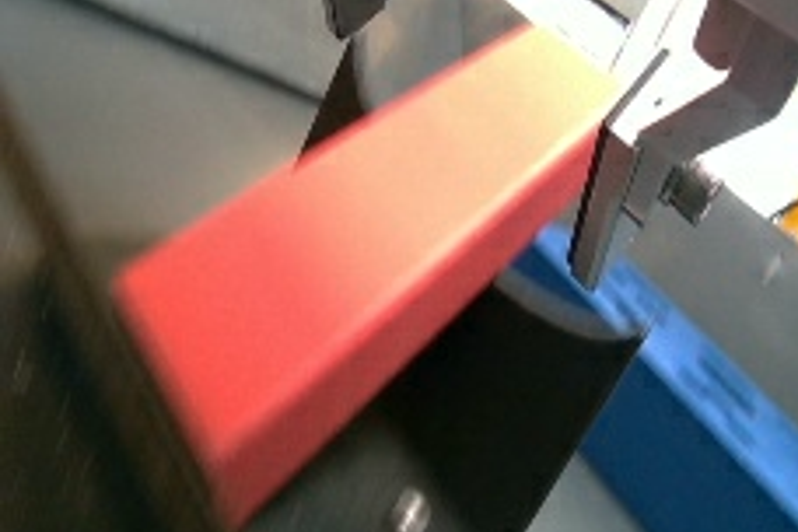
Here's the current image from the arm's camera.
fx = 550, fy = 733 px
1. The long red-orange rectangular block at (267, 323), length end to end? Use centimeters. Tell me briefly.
Looks like 14 cm.
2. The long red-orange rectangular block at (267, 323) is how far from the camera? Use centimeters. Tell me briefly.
Looks like 11 cm.
